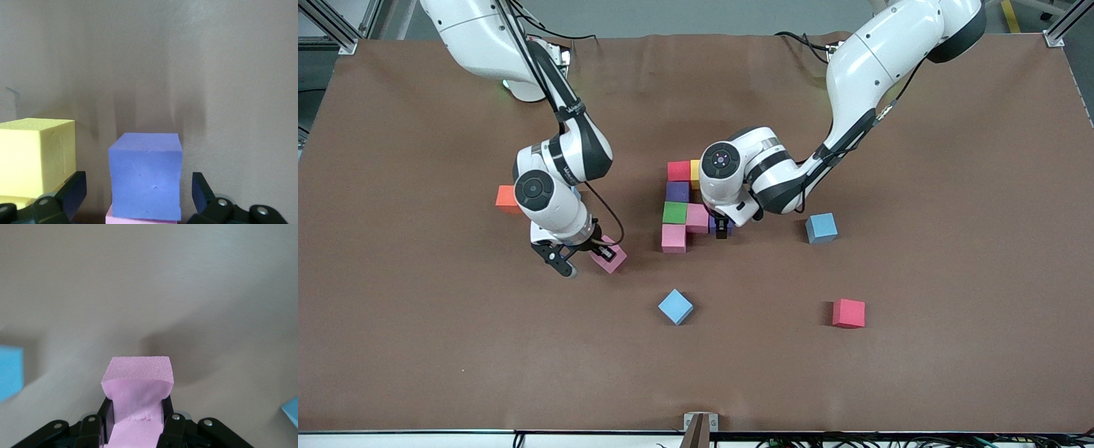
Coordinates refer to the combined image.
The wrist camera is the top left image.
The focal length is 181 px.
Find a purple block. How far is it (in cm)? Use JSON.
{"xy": [145, 175], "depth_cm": 13.9}
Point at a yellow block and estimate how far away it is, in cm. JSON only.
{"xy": [36, 156], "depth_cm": 15.3}
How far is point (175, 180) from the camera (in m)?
0.139
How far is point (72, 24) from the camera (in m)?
0.196
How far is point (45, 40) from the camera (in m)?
0.201
